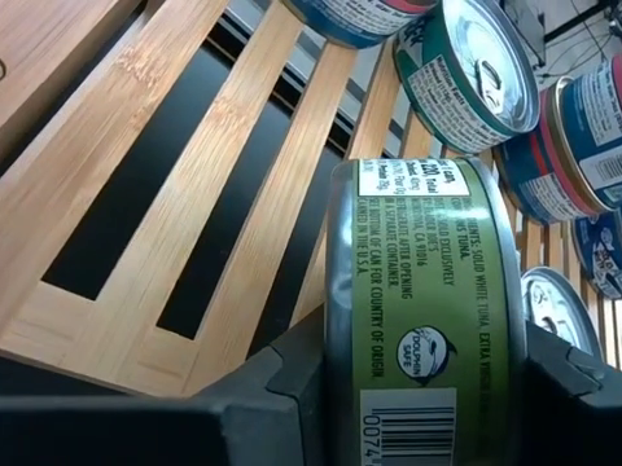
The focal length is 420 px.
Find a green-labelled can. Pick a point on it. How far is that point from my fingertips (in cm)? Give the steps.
Where the fingertips would meet: at (407, 310), depth ≈ 11.0 cm
Green-labelled can: at (426, 343), depth ≈ 7.1 cm
Ahead = object depth - fingertip depth = 7.1 - 11.0 = -3.9 cm
Right of the fingertips ≈ 0.0 cm
Down from the fingertips ≈ -0.1 cm
Total distance = sqrt(ahead^2 + right^2 + down^2) = sqrt((-3.9)^2 + 0.0^2 + (-0.1)^2) = 3.9 cm
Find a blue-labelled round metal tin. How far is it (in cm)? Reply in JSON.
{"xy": [355, 23], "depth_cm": 17.0}
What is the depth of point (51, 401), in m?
0.04
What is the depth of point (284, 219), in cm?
13.9
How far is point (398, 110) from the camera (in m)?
0.20
